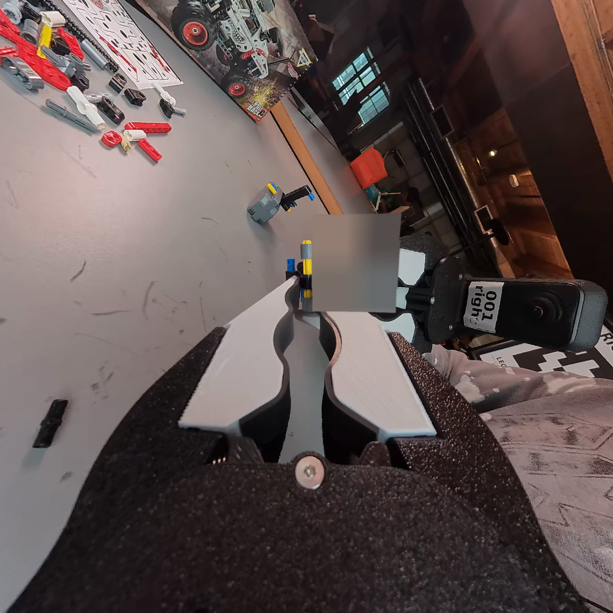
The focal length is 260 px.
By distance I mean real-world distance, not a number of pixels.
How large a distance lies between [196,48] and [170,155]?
0.25m

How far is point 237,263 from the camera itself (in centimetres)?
24.2

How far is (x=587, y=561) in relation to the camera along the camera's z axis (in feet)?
0.54

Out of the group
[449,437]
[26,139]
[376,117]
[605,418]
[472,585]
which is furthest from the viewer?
[376,117]

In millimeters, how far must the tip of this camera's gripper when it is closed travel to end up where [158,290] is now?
93

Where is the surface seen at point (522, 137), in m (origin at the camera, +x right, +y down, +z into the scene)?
(2.758, -2.151, 3.279)

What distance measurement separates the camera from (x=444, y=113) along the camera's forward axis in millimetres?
4555

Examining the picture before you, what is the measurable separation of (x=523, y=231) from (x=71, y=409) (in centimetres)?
642.2

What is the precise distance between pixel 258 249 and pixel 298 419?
0.18 meters

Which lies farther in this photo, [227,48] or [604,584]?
[227,48]

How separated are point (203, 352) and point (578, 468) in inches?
11.95

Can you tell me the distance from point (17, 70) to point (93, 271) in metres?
0.12

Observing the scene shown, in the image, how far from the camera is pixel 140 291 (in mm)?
150

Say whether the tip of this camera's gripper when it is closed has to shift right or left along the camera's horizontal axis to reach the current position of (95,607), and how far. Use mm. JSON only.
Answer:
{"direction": "left", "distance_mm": 30}

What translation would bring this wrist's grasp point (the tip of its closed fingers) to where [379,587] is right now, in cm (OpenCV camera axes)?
(1.1, 5.7, -11.4)

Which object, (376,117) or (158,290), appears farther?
(376,117)

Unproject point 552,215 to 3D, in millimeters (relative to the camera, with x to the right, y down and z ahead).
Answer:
(3246, -1201, 3389)

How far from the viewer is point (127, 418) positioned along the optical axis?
66 millimetres

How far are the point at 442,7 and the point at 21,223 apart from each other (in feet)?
18.30

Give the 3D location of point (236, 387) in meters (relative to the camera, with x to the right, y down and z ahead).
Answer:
(-0.020, 0.023, 0.074)

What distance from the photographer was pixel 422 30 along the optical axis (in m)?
3.87

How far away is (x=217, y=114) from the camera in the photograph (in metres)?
0.36

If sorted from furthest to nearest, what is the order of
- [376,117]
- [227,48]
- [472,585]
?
[376,117] → [227,48] → [472,585]

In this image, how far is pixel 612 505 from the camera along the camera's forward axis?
180 millimetres

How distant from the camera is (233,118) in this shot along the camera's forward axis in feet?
1.31

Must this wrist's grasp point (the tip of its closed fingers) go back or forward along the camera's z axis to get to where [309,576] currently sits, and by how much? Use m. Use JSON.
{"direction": "back", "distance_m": 0.113}
